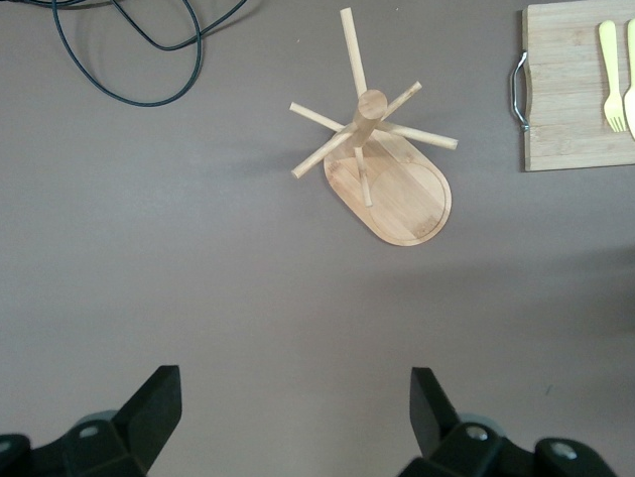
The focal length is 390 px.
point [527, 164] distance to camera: 59 cm
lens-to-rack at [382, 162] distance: 60 cm
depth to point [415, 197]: 60 cm
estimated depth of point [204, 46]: 60 cm
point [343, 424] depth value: 65 cm
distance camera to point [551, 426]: 64 cm
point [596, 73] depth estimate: 57 cm
